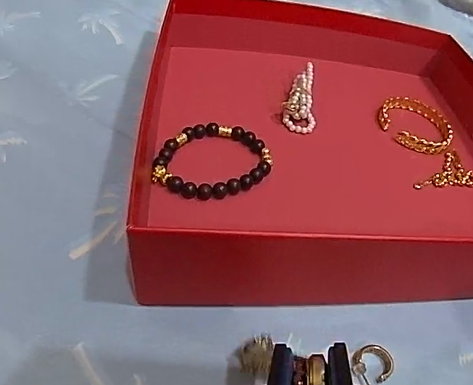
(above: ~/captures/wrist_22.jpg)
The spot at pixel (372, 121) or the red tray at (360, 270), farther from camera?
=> My answer is the spot at pixel (372, 121).
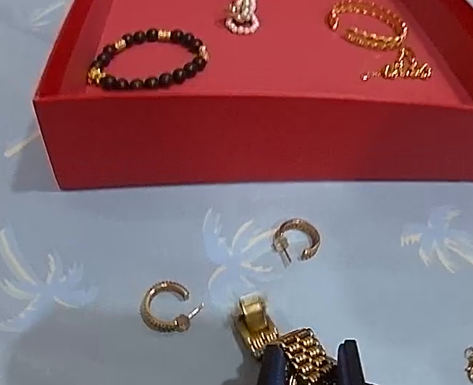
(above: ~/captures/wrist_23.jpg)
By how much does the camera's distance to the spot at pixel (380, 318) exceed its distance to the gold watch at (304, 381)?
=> About 3.4 cm.
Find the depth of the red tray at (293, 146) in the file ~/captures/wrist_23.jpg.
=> About 17.9 cm.
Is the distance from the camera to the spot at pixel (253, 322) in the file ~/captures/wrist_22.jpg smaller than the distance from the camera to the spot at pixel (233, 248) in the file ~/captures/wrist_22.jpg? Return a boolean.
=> false
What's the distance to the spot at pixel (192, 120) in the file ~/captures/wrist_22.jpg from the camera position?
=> Approximately 28.1 cm.
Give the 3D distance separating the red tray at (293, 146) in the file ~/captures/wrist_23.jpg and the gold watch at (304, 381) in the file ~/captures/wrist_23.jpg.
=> approx 9.4 cm
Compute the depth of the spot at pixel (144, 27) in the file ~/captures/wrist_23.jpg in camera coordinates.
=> 27.5 cm or so.
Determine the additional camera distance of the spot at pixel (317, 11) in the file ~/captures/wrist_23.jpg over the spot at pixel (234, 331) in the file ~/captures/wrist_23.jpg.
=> About 15.8 cm further away.
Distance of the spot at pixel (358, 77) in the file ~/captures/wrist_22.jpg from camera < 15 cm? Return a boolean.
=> false
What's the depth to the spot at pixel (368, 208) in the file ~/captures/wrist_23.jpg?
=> Maybe 19.1 cm.
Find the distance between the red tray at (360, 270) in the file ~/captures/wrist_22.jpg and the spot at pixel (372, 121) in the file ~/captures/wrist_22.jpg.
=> About 16.4 cm, straight-line.
